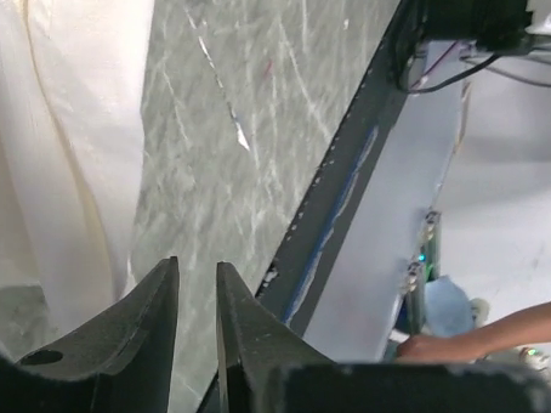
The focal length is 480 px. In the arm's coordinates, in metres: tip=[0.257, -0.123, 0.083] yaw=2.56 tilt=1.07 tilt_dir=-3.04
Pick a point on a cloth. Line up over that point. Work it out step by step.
Cloth: pixel (7, 177)
Going straight down, the gripper lands at: (121, 249)
Error right in the picture ≈ -0.021 m
Error up in the picture ≈ 0.025 m
Picture right, in the arm's axes = (cos(yaw), sin(yaw)) = (cos(2.56), sin(2.56)) = (-0.836, 0.549)
Picture up, in the arm's axes = (-sin(yaw), cos(yaw)) = (-0.549, -0.836)
Move = error right · picture right + error up · picture up = -0.021 · (-0.836, 0.549) + 0.025 · (-0.549, -0.836) = (0.004, -0.032) m
New position = tip + move = (0.257, -0.123) + (0.004, -0.032) = (0.261, -0.155) m
Length of the move = √(0.004² + (-0.032)²) = 0.032 m
Lined up before moving (within 0.02 m)? 0.032 ≥ 0.02, so no
